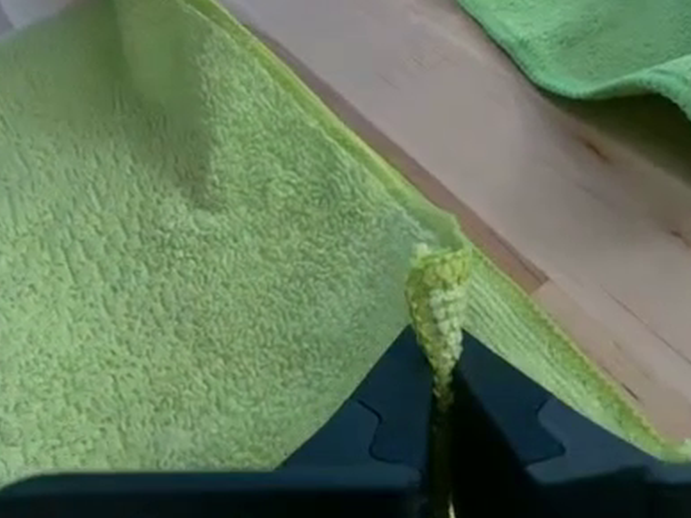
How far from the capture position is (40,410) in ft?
0.553

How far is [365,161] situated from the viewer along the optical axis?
0.185 m

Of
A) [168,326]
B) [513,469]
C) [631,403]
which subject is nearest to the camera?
[513,469]

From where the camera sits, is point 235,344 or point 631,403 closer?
point 631,403

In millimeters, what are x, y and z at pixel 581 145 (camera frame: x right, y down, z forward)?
(71, -34, 169)

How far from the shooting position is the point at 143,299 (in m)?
0.182

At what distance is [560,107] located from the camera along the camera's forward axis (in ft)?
0.586

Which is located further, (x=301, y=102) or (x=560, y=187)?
(x=301, y=102)

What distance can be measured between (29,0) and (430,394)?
337 millimetres

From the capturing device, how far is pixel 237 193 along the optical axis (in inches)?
7.60

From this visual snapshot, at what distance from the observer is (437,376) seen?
8.5cm

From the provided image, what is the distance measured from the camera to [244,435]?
0.492 feet

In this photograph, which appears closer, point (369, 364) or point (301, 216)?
point (369, 364)

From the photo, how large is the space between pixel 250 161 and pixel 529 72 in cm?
9.8

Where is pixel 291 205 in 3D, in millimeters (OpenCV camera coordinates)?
(-17, -17, 185)

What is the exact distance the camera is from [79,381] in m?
0.171

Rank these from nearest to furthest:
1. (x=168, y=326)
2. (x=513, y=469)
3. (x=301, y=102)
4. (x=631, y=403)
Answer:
(x=513, y=469), (x=631, y=403), (x=168, y=326), (x=301, y=102)

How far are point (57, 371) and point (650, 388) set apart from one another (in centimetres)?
16.2

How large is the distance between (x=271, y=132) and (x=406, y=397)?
0.145 m

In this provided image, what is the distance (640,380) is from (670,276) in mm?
29

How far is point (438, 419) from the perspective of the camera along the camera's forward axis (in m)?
0.088

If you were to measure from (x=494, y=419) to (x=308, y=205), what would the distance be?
0.407 ft

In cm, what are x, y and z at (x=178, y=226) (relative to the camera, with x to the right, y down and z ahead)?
(-5.4, -1.1, 19.3)
